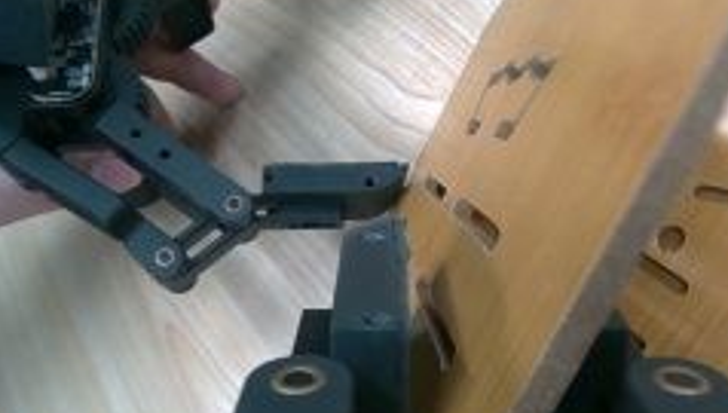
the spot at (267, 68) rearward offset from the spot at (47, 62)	8.6 cm
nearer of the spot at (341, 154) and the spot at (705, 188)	The spot at (705, 188)
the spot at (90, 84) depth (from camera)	18.3 cm
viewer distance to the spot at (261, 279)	23.5 cm
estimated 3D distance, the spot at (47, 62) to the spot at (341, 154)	8.9 cm
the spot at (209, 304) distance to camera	25.1 cm
